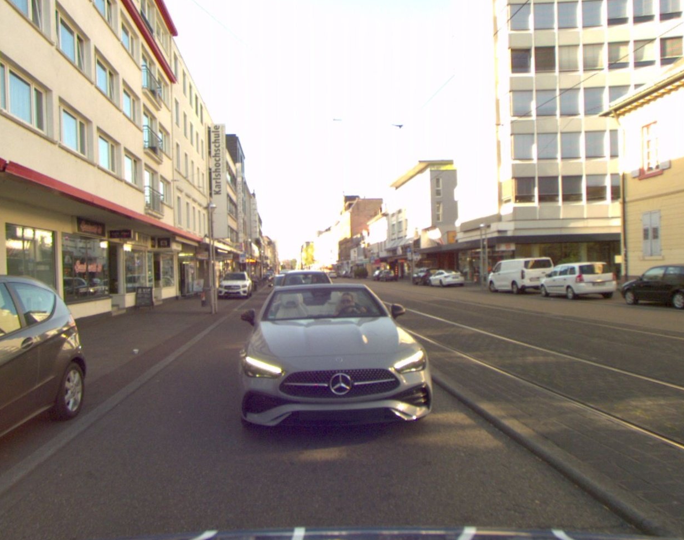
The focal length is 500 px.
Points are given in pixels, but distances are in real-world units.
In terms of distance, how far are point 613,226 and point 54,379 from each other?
135 ft

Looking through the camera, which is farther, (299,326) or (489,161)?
(489,161)

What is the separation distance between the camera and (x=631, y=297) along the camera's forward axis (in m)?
19.4

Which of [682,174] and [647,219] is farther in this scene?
[647,219]

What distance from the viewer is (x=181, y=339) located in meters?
12.6

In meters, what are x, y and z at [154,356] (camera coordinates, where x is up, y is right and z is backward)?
(-1.80, -3.94, -10.16)

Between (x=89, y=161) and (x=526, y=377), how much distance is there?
50.1 feet

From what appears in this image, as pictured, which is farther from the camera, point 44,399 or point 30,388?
point 44,399

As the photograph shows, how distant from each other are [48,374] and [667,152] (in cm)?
2566

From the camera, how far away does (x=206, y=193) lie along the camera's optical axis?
40.5 meters

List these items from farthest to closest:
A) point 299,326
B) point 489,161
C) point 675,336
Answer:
point 489,161, point 675,336, point 299,326

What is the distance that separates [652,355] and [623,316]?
825cm

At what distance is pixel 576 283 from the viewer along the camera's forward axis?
22.6 m

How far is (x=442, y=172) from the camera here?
58.7 meters

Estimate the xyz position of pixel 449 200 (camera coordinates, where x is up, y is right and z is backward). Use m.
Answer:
(7.87, 11.96, -58.89)

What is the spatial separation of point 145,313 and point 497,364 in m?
15.9

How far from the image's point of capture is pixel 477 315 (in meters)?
16.5

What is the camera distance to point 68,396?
5.18 m

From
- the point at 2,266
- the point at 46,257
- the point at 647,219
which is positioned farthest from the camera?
the point at 647,219

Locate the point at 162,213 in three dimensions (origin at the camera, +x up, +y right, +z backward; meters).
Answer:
(2.95, -9.51, -25.77)

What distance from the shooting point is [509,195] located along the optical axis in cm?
4028

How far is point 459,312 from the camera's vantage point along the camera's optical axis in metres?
17.2

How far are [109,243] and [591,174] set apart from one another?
34530 millimetres
